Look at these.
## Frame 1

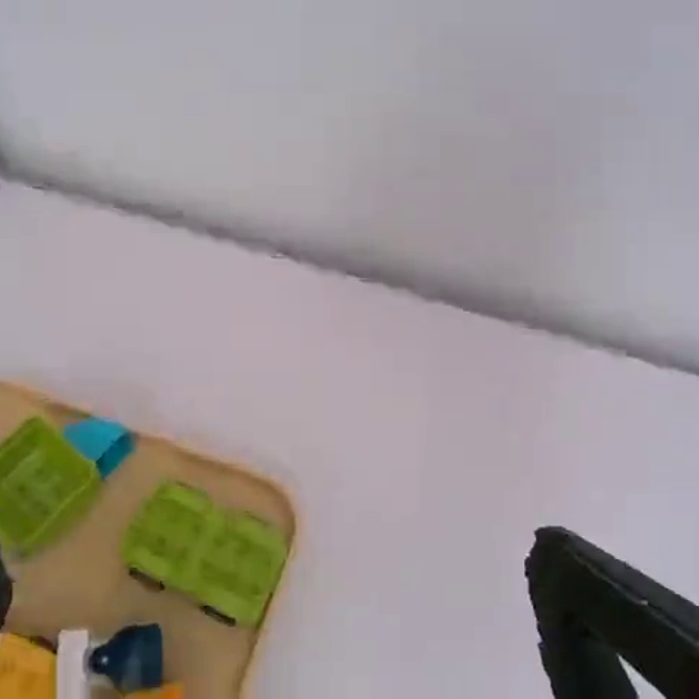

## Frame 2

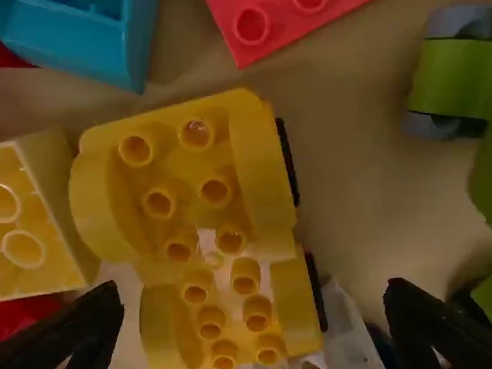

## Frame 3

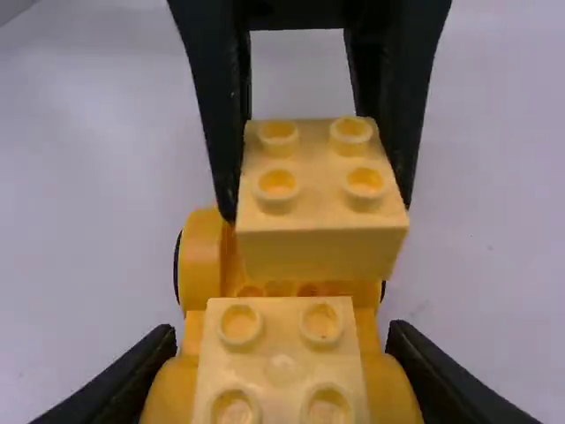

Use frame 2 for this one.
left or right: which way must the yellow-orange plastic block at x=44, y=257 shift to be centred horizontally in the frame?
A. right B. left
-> A
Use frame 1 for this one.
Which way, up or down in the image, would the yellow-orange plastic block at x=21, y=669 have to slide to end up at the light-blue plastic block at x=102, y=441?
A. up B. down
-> A
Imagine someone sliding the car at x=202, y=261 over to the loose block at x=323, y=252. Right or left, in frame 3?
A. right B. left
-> A
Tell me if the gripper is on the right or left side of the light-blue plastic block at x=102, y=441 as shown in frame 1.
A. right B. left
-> A
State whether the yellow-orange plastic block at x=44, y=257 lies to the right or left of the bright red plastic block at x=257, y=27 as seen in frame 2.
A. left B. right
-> A
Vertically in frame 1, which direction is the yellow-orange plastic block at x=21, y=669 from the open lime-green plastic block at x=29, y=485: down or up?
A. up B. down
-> B
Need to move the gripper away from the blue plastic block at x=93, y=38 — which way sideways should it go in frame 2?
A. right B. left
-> A
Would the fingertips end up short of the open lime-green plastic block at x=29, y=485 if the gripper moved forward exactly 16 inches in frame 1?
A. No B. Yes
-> A
